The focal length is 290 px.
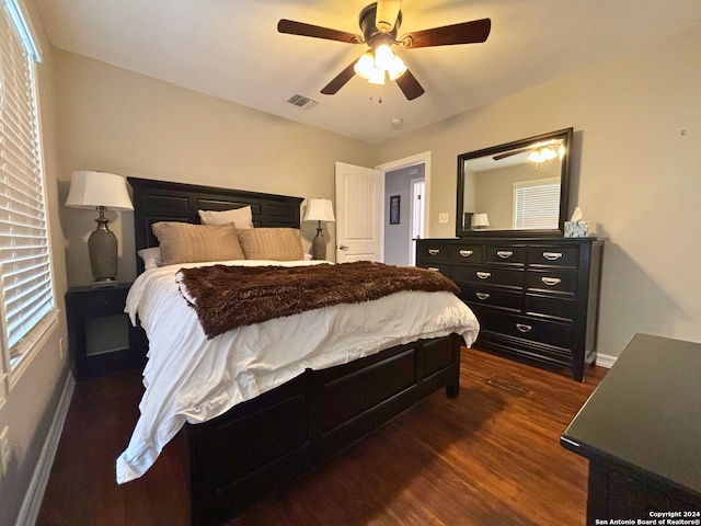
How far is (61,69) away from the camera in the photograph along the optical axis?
7.53ft

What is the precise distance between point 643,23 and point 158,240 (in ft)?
13.0

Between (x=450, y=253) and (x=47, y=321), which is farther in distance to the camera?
(x=450, y=253)

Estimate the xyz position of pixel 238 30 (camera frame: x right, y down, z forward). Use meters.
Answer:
(-0.78, -1.62, 2.05)

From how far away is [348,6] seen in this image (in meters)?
1.85

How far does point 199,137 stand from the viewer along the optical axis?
2938 mm

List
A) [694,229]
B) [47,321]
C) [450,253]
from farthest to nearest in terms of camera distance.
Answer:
1. [450,253]
2. [694,229]
3. [47,321]

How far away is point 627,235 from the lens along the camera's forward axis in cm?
236

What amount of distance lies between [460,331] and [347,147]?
10.3 feet

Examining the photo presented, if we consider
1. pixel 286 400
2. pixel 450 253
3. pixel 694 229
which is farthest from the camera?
pixel 450 253

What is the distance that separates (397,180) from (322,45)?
3742mm

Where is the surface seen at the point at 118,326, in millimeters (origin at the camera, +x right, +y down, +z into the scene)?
(-2026, 551, 2576)

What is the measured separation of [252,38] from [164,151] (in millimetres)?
1335

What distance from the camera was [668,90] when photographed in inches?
84.5

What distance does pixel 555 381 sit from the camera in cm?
223

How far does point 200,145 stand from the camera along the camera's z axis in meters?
2.95

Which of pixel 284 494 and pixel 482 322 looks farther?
pixel 482 322

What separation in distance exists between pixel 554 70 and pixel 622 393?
9.65 feet

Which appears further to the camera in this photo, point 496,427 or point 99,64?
point 99,64

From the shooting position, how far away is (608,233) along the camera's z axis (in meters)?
2.44

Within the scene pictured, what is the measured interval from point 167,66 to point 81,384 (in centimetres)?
262

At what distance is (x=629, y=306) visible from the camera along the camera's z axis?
2365 millimetres

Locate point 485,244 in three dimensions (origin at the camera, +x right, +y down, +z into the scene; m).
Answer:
(1.27, -0.17, 2.77)
